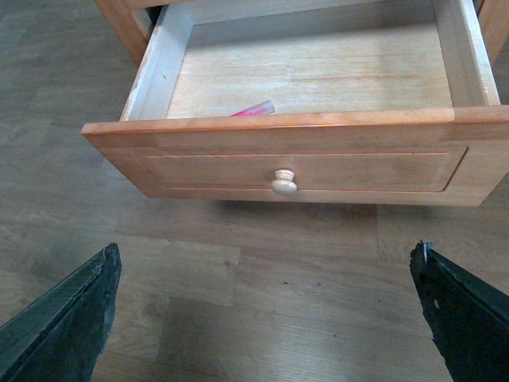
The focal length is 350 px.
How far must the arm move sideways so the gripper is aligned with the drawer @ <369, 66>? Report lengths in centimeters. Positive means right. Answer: 15.8
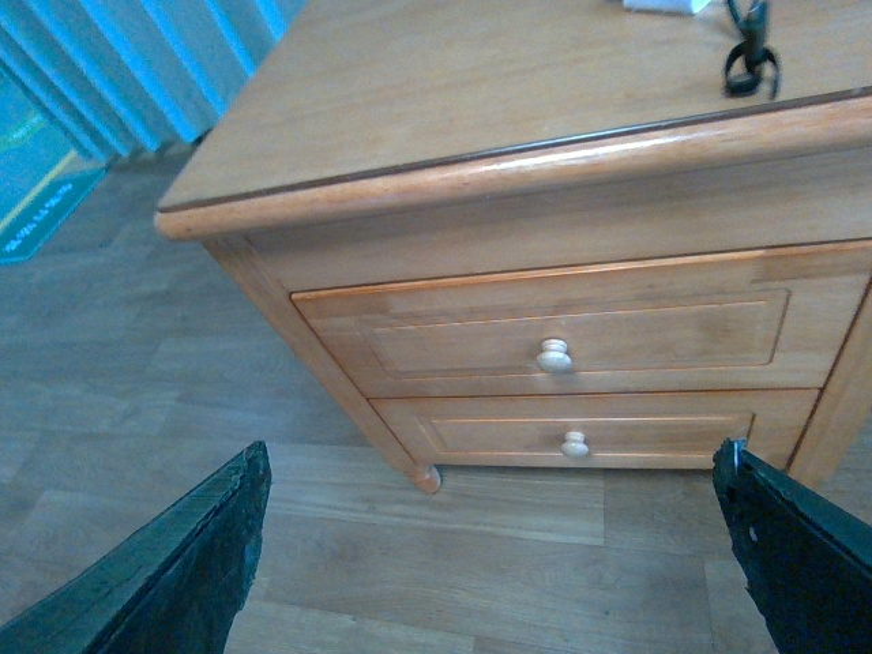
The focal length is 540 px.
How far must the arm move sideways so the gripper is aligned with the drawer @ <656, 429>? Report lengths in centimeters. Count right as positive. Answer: 18.6
